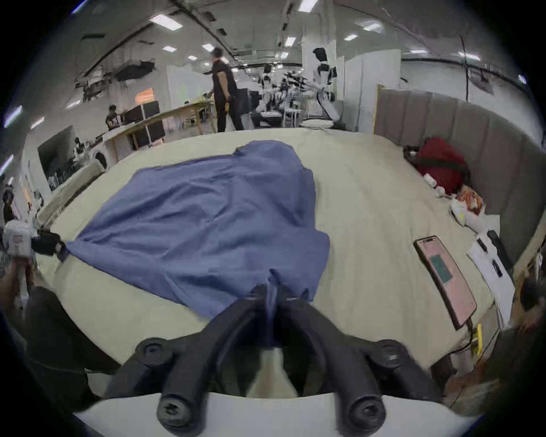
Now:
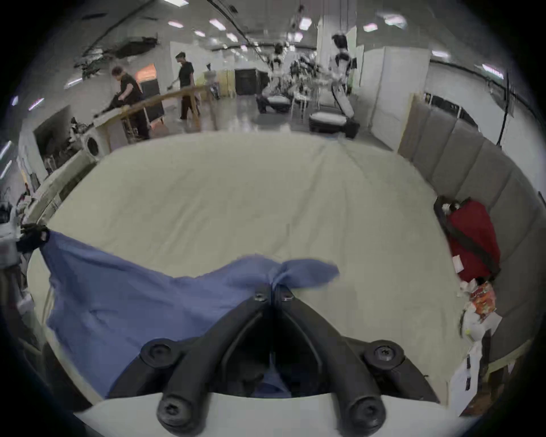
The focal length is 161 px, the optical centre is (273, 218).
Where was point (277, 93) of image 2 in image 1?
[270, 109]
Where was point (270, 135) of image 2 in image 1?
[264, 130]
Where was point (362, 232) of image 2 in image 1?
[337, 161]
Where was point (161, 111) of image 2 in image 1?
[161, 132]
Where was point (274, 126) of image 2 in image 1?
hidden
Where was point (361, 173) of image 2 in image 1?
[338, 142]
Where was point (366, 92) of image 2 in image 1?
[350, 97]
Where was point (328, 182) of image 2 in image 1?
[311, 145]
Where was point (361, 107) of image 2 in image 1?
[347, 112]
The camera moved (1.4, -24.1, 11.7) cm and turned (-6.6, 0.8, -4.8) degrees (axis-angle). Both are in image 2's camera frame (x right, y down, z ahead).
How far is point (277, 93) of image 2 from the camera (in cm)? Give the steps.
In image 1: (270, 109)
Lens distortion: too large to triangulate
Depth ≈ 282.0 cm
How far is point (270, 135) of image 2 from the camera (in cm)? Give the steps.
In image 1: (264, 130)
Lens distortion: too large to triangulate
Depth ≈ 69.8 cm
